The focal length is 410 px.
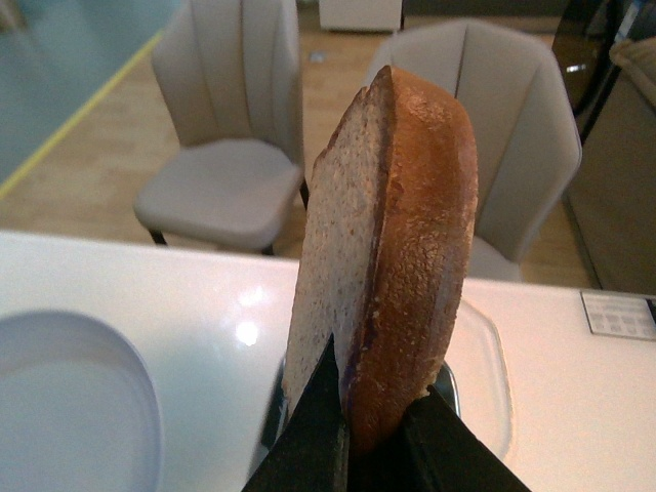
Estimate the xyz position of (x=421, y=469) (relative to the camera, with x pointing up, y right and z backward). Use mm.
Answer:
(-33, 14, -60)

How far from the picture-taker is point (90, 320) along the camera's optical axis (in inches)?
9.85

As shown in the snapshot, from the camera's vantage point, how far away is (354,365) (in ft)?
0.223

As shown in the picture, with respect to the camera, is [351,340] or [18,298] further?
[18,298]

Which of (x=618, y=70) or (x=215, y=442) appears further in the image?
(x=618, y=70)

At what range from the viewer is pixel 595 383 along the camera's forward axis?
51.7cm

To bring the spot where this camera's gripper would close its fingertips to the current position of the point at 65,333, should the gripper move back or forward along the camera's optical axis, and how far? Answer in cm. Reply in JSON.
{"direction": "forward", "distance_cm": 15.9}

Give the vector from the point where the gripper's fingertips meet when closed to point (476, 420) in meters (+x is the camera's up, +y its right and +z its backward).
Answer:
(-0.185, 0.172, -0.393)

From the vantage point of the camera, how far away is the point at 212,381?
0.539 meters

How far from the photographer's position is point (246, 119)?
4.433 feet

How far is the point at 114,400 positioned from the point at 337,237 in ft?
0.731

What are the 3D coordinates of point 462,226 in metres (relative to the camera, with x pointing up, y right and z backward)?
(0.004, 0.023, -0.070)

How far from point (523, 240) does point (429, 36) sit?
0.509 m

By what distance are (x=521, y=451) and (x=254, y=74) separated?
1151 millimetres

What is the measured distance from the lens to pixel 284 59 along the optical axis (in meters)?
1.118

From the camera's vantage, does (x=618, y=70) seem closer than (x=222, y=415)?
No

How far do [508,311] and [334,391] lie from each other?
0.580 m

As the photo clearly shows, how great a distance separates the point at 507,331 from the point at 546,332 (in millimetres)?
53

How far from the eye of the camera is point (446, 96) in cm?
8.2

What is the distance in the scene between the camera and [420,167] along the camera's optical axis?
0.071m

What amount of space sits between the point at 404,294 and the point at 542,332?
22.99 inches

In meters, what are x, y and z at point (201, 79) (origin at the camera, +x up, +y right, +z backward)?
(0.533, -0.394, -1.260)

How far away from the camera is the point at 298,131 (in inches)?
49.60

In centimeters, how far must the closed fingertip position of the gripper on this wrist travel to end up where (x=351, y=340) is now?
3.2

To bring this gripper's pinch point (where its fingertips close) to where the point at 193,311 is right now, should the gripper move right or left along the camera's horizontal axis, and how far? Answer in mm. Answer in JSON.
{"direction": "left", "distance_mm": 211}

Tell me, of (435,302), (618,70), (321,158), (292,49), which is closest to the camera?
(435,302)

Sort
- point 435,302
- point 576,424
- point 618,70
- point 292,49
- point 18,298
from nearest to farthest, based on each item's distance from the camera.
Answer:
point 435,302, point 576,424, point 18,298, point 292,49, point 618,70
